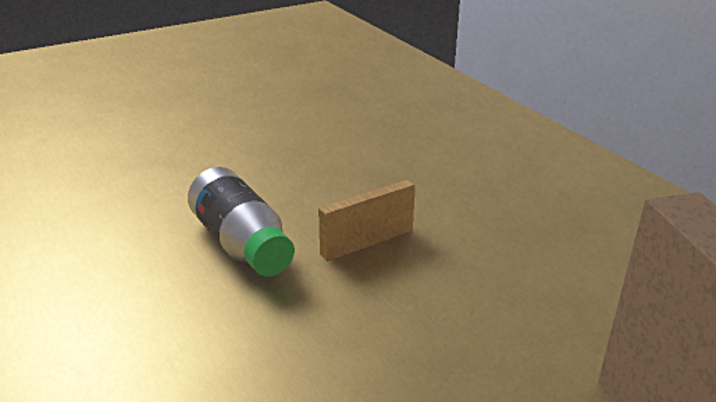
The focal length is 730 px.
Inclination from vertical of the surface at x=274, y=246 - 0 degrees
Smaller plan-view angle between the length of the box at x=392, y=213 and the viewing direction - 58 degrees
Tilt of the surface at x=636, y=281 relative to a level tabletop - 90 degrees
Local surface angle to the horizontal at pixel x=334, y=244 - 90 degrees
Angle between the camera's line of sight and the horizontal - 32 degrees
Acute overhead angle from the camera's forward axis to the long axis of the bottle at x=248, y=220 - 33 degrees
